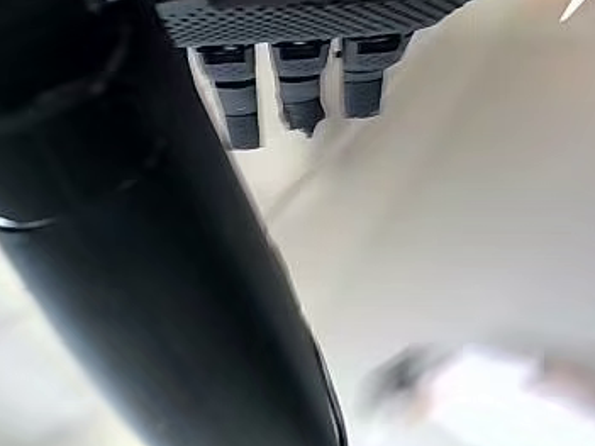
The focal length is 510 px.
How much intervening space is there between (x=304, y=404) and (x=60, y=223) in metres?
0.052

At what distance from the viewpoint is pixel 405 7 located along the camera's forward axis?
7.6cm

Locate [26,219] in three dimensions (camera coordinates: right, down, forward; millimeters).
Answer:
(-33, 0, 60)

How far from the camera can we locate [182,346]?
0.074 meters

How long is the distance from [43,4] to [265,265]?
0.048 metres

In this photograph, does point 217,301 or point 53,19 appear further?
point 217,301

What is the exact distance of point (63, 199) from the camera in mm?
59

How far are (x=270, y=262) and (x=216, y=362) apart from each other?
0.056 ft

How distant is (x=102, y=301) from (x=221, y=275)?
0.017 meters

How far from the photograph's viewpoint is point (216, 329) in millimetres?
75

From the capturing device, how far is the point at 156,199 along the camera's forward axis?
6.4 cm

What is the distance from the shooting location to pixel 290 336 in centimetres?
8.7

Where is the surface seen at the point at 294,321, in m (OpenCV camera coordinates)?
(-0.001, 0.016, 0.088)

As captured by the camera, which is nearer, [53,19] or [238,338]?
[53,19]

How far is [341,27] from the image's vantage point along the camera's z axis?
8.3 centimetres

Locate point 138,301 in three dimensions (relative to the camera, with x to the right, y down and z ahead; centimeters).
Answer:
(-2.2, 1.1, 6.9)

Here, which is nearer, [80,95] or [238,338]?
[80,95]

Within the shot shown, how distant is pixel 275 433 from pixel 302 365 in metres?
0.012

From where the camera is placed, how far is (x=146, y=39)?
0.188 feet

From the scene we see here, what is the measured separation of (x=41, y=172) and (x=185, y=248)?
0.069ft

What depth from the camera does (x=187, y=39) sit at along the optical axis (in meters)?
0.086
